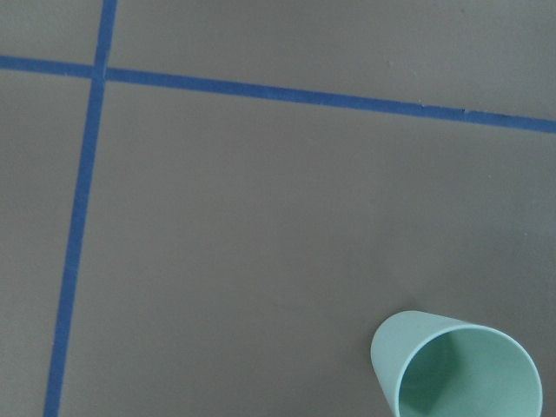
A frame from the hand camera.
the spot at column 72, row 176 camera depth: 27cm
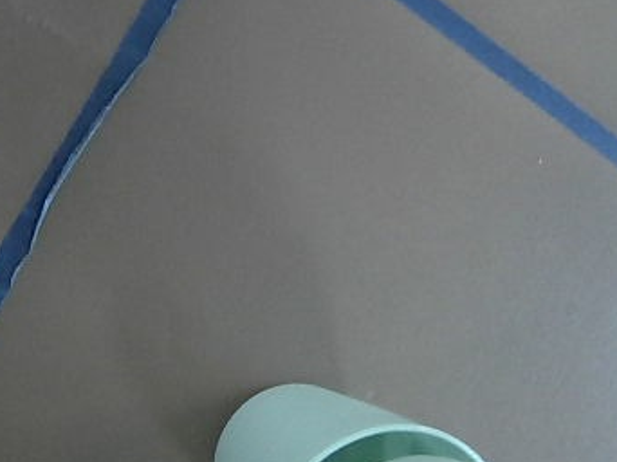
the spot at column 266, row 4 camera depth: 29cm
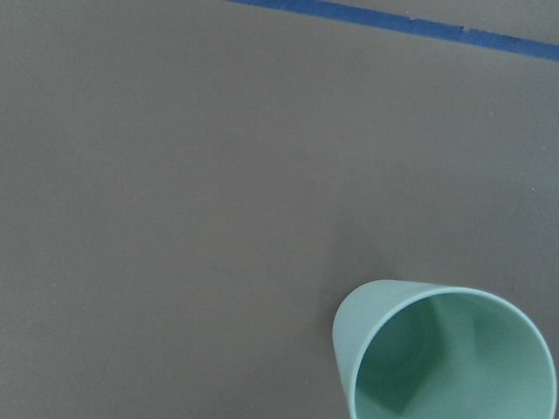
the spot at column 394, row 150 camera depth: 23cm
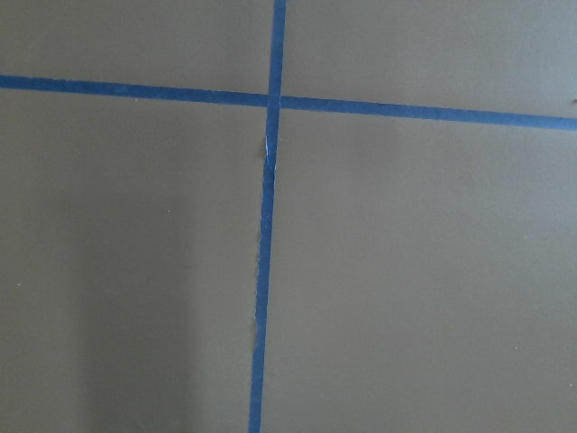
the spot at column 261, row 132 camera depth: 32cm
